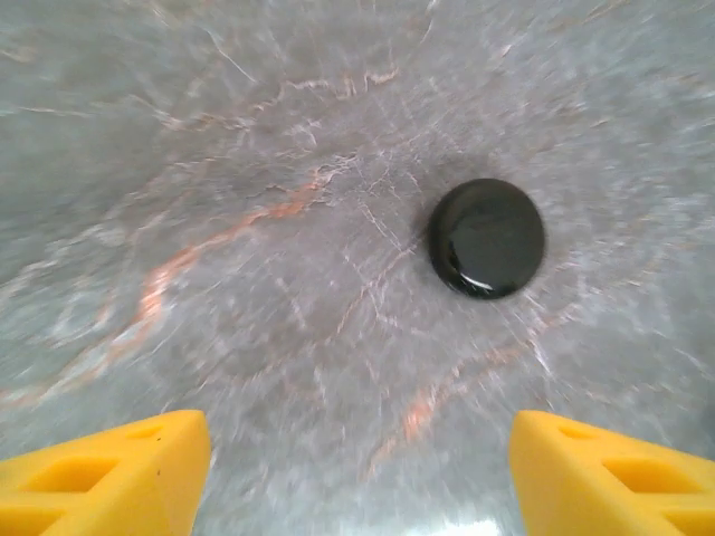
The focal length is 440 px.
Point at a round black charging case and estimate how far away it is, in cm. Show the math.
Location: (488, 238)
Edge pixels: (432, 211), (539, 265)
Apparent span = sqrt((539 - 432)**2 + (265 - 211)**2) = 120 px
True span ~ 4.8 cm
Depth = focal length * true span / apparent span = 440 * 4.8 / 120 = 17.6 cm
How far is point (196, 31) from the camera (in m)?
0.17
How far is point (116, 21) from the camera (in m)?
0.16
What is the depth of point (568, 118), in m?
0.20
